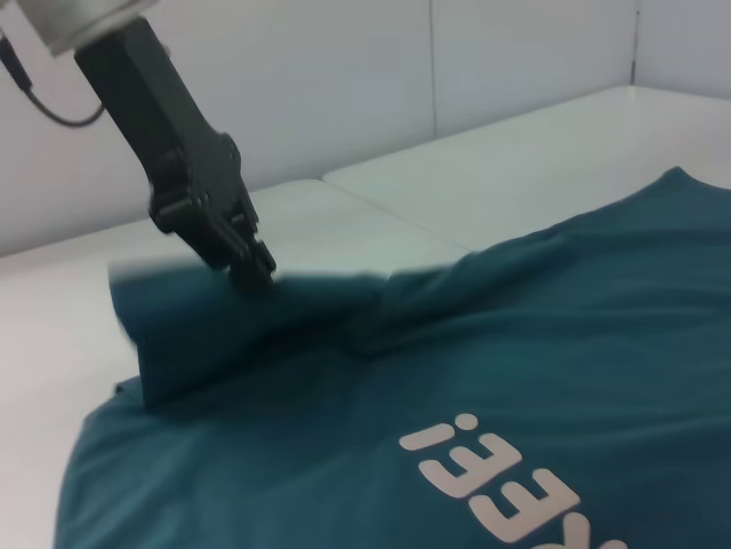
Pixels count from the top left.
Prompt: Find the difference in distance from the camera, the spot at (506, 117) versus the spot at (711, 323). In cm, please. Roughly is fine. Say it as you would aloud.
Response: Sixty-seven centimetres

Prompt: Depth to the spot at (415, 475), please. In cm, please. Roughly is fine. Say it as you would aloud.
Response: Forty-one centimetres

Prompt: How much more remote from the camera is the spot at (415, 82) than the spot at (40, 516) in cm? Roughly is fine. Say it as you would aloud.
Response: Sixty-five centimetres

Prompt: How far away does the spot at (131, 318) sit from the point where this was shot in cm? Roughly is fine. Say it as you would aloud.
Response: Forty-eight centimetres

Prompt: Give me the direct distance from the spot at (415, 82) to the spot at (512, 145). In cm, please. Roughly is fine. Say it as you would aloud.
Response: Eighteen centimetres

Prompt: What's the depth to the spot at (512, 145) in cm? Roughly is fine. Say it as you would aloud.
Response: One hundred three centimetres

